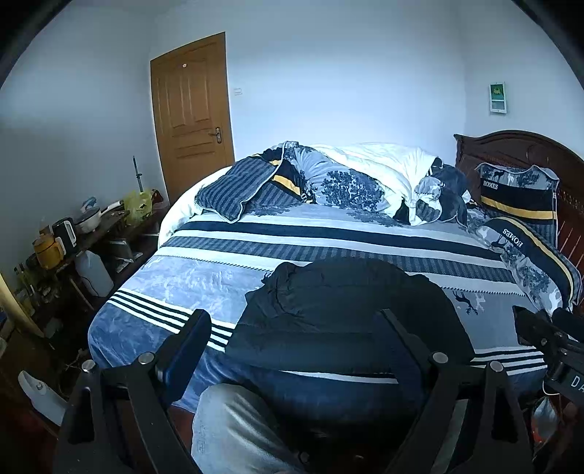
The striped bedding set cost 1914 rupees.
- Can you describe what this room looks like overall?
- It's a bedroom with pale walls, a wooden door and a large bed covered in blue and white striped and patterned bedding. A dark piece of fabric lies on the middle of the bed, and more bedding is bunched up toward the back. On the left, a table is crowded with assorted items.
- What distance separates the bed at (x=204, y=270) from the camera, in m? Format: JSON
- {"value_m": 0.757}
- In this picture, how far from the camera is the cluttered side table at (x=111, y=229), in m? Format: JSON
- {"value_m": 1.267}
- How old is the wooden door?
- I can't tell the door's age from a photo.
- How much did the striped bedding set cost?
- 1914 rupees
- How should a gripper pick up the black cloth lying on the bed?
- Pinch a loose edge and lift slowly.
